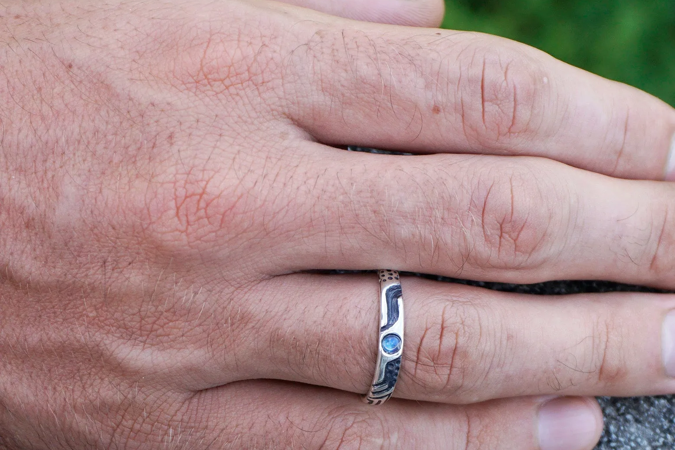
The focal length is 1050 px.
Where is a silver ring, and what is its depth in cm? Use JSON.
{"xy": [388, 338], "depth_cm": 17.0}
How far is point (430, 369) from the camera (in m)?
0.172
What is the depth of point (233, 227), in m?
0.170
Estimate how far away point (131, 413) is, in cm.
17.9
